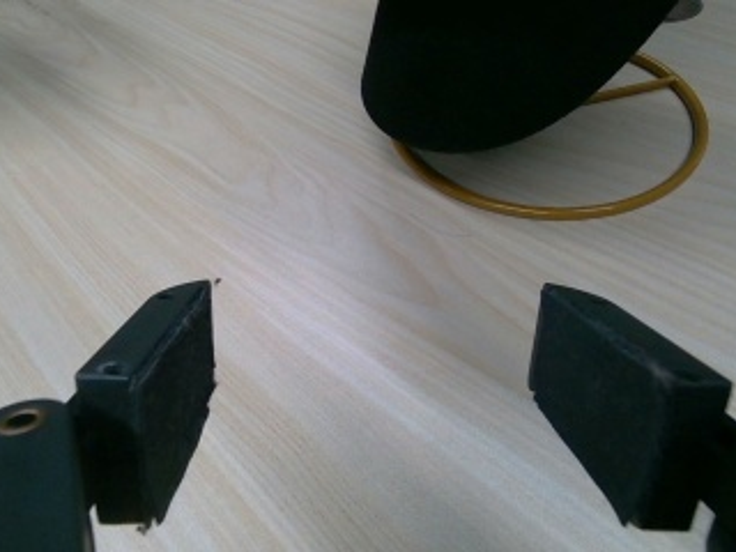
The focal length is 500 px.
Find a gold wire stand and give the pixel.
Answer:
[640, 201]

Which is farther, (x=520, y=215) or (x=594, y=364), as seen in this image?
(x=520, y=215)

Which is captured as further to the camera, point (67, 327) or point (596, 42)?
point (67, 327)

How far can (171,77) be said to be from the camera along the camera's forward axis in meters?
0.33

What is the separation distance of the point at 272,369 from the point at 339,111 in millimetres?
165

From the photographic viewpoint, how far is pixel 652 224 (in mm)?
229

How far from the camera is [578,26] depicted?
6.05 inches

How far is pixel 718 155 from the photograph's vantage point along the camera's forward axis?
0.831ft

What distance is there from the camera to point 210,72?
12.85 inches

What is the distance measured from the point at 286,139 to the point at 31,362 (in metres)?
0.17

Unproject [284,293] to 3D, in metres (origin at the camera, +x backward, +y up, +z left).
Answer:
(-0.215, -0.007, 0.037)

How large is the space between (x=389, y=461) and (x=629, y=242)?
0.14 m

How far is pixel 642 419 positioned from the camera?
7.5 centimetres

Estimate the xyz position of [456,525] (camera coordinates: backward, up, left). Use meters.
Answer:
(-0.158, -0.078, -0.027)

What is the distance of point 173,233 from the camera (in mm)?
240

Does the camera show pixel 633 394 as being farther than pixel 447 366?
No

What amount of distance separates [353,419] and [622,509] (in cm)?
11.1

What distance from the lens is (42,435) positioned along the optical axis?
5.9 centimetres
